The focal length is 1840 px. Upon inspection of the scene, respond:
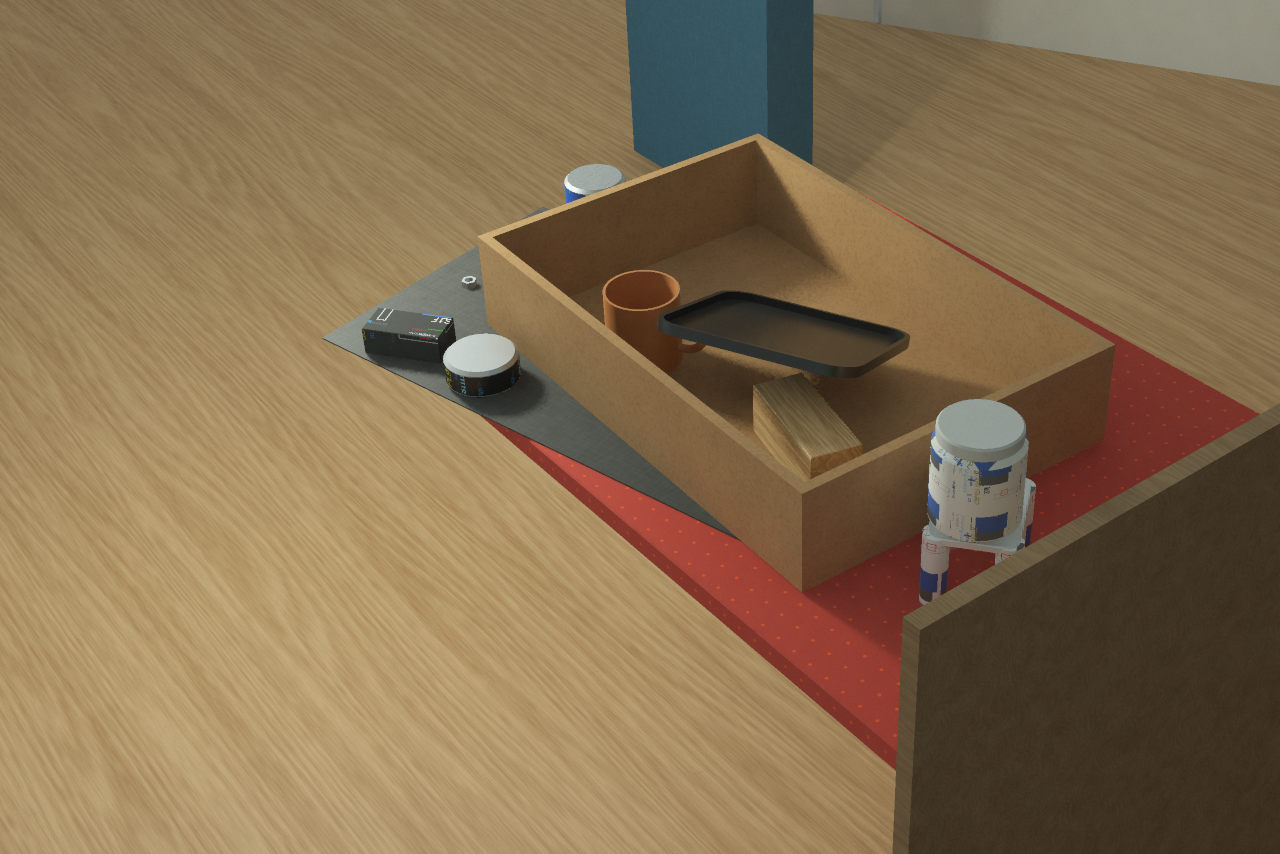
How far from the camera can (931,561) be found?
5.578 ft

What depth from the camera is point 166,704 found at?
2.908 m

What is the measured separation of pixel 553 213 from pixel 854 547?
0.599 m

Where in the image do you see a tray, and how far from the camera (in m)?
(785, 333), 1.967 m

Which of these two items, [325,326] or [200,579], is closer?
[200,579]

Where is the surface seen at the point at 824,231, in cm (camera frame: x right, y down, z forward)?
(22.1, -23.4, 220.2)

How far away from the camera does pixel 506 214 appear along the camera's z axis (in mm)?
4131

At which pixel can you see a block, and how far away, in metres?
(801, 427), 1.865 metres

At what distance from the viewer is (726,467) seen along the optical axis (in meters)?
1.792

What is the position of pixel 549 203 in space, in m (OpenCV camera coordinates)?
(-0.205, -0.506, 4.162)

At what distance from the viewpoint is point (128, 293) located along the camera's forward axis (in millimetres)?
3935

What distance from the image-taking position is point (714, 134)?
13.224 feet

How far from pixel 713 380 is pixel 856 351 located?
0.185 meters

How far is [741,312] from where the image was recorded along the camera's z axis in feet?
6.660

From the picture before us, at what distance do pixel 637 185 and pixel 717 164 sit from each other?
0.385 ft

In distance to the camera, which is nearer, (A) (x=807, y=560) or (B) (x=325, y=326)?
(A) (x=807, y=560)

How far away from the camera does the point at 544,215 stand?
6.985 ft

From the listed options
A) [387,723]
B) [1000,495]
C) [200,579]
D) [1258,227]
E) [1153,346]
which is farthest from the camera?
[1258,227]

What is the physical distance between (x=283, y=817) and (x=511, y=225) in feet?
3.499
